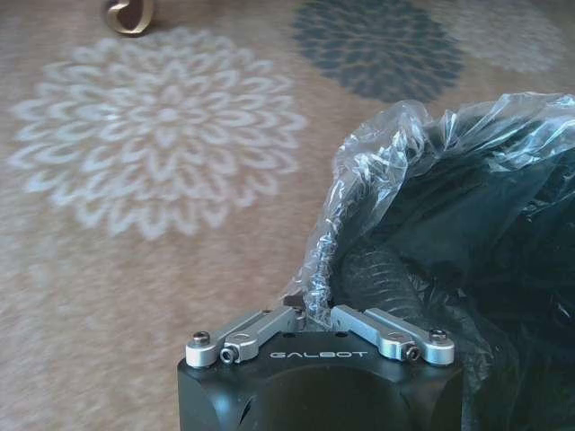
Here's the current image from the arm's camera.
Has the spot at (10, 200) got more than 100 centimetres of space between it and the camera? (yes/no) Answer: no
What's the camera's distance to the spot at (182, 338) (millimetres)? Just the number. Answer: 426
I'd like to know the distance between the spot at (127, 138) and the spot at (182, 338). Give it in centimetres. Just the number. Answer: 31.8
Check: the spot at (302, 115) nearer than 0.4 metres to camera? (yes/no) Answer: no
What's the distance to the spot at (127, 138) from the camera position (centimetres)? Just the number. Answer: 54.5
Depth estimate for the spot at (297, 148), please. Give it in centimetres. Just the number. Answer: 58.6
